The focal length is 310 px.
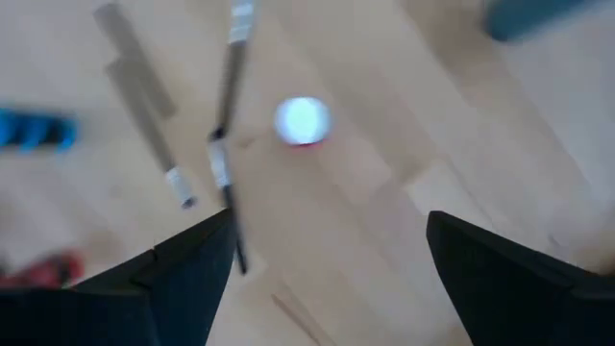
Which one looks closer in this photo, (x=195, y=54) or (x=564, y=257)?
(x=195, y=54)

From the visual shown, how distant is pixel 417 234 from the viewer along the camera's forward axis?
0.29m

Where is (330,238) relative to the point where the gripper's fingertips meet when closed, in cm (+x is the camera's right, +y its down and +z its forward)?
(1.1, 4.4, 17.9)

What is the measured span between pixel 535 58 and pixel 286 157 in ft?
0.79

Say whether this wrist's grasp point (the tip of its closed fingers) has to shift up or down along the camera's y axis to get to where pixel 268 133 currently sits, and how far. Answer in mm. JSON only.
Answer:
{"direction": "up", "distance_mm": 52}

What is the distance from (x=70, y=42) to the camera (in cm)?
26.7

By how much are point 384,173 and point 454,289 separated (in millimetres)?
197

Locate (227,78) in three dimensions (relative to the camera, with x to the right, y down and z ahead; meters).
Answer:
(-0.069, -0.081, 0.273)

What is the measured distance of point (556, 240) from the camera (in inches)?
11.53

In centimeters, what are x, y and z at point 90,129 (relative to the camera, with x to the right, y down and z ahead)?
(-19.0, -3.7, 27.4)

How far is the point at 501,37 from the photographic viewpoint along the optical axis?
0.27m

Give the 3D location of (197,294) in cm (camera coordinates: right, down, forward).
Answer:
(-2.7, 3.1, 7.7)

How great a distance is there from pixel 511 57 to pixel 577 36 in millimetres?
60

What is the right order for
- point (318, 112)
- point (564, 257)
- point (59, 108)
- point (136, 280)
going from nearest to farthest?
point (136, 280) → point (318, 112) → point (59, 108) → point (564, 257)

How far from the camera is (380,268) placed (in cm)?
29.2

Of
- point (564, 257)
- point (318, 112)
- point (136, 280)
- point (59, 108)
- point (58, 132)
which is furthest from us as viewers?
point (564, 257)

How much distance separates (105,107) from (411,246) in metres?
0.30

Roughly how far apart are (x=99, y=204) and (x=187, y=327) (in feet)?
0.86

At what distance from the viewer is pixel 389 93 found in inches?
10.92

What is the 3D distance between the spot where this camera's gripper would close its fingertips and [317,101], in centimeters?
18.6

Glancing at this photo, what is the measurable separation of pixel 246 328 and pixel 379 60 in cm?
27.4

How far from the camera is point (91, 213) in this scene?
28.1 cm

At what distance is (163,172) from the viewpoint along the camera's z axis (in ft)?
0.91

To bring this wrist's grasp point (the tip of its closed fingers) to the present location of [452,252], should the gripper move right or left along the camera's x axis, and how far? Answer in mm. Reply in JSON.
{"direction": "right", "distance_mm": 32}

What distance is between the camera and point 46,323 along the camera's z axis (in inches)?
1.48

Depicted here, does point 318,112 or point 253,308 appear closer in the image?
point 318,112
